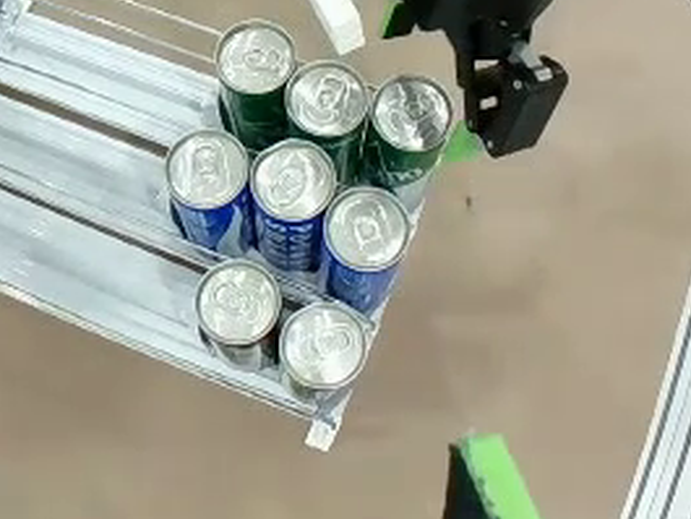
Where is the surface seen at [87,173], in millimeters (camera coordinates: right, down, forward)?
(-195, -64, 691)

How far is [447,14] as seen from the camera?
440 mm

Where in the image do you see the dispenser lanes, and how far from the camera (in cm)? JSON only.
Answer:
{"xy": [63, 121], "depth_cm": 70.0}

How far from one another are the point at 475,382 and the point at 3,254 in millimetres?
362

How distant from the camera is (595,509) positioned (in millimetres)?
659

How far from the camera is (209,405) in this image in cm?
66.1

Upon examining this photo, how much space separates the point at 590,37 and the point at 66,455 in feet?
1.73

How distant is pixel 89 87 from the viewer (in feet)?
2.33

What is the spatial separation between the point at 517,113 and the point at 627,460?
320 millimetres

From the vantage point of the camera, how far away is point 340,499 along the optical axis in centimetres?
65.1

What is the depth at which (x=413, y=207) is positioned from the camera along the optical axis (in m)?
0.68

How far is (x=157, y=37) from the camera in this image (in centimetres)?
72.7

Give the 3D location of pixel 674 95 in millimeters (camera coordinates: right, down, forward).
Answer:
(277, -130, 744)

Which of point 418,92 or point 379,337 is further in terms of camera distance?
point 379,337

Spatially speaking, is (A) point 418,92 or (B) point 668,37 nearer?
(A) point 418,92

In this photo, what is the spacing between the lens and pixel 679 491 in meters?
0.79

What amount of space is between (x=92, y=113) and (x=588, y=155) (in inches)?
15.37

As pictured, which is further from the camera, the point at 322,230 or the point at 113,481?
the point at 113,481
